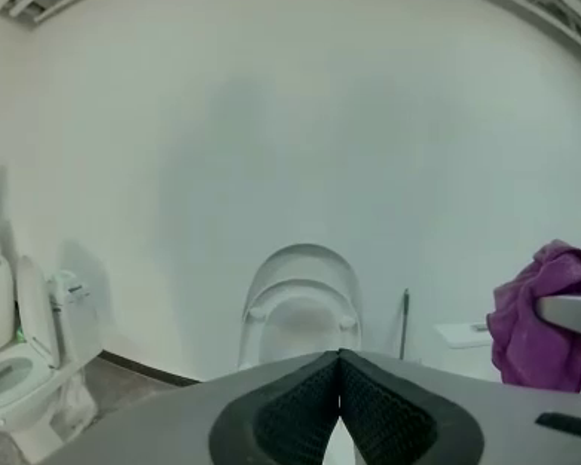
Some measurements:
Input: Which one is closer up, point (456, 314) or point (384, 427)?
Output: point (384, 427)
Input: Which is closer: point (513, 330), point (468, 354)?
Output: point (513, 330)
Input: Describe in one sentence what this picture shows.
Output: A wide-angle view from a robot or hand-held gripper shows white toilets against a pale wall, with a purple cloth at the right and dark gripper fingers at the bottom.
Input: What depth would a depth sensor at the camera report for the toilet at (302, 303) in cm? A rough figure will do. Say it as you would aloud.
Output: sixty-nine centimetres
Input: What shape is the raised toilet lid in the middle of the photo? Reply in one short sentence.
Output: It is rounded, like an oval with a curved top.
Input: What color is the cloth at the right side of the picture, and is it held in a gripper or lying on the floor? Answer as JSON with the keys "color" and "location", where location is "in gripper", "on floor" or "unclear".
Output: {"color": "purple", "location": "unclear"}
